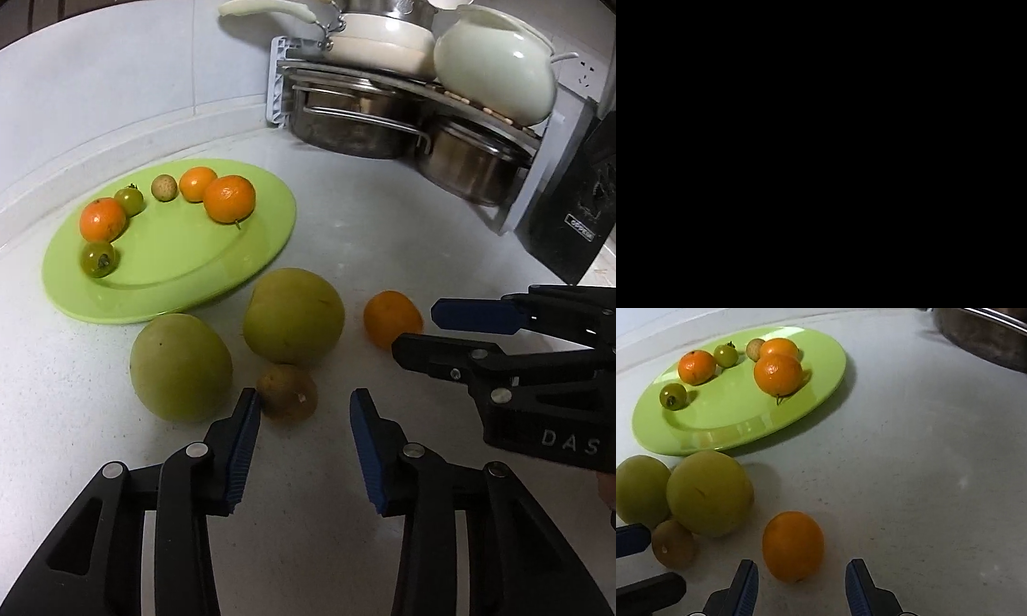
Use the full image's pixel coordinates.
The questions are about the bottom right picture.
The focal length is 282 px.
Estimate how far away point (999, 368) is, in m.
0.238
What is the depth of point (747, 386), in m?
0.258
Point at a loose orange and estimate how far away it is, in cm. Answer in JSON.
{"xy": [793, 545], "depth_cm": 12.8}
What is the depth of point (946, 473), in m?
0.169
